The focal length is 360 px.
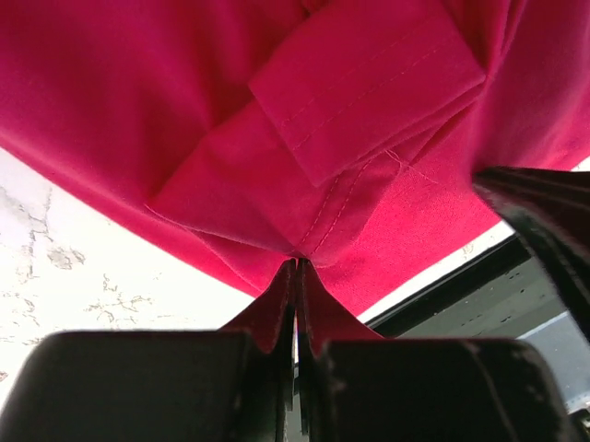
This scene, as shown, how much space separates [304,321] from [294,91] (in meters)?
0.060

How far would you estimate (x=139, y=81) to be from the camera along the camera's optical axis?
4.27 inches

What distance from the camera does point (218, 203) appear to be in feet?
0.390

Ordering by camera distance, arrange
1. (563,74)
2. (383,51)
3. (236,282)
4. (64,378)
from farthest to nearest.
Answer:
(236,282) → (563,74) → (383,51) → (64,378)

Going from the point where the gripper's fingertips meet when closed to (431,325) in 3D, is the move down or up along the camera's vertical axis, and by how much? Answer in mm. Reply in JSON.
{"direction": "down", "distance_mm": 60}

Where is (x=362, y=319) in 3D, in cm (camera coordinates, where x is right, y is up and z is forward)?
(4.2, -6.6, 24.6)

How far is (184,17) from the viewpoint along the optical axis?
0.100m

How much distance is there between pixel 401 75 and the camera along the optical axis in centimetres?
9.1

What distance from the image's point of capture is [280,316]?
88mm

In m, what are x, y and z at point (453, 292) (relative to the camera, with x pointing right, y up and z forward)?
(0.110, -0.050, 0.259)

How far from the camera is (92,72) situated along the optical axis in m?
0.103

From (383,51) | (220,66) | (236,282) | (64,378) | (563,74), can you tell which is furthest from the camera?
(236,282)

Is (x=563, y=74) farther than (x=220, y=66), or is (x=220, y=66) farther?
(x=563, y=74)

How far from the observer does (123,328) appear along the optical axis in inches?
7.36

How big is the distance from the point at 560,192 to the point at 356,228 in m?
0.065

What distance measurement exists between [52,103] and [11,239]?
0.067 meters

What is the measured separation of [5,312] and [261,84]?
0.513 ft

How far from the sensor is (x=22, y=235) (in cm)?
13.8

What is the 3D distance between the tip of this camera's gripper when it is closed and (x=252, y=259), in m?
0.019

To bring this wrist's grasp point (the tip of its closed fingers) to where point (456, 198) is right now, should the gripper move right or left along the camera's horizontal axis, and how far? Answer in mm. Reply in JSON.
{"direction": "right", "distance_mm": 71}

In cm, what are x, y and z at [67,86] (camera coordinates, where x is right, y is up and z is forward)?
(-6.7, 3.9, 10.3)

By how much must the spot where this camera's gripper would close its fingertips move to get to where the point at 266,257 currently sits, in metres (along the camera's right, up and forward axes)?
(-0.012, 0.004, 0.003)

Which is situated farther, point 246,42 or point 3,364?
point 3,364

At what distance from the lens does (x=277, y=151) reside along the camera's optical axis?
4.44 inches

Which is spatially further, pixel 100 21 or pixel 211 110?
pixel 211 110

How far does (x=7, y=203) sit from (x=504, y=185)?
0.180m

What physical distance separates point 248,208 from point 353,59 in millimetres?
56
